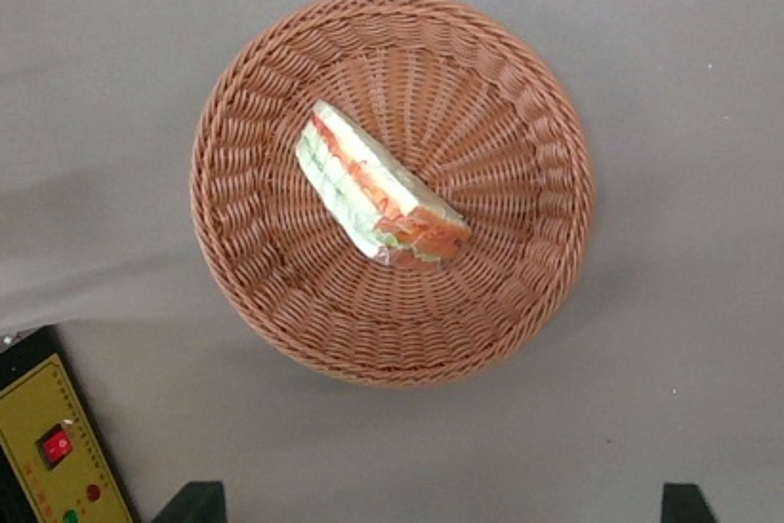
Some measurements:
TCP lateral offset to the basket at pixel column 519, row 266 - 2.6 centimeters to the right.
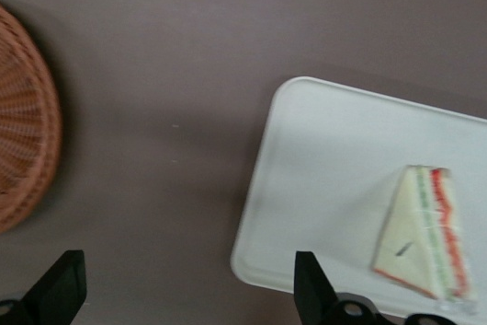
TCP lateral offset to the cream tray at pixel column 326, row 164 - 14.2 centimeters to the right.
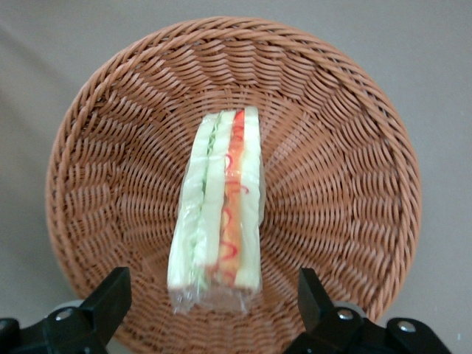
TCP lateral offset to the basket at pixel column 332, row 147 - 9.5 centimeters to the right.
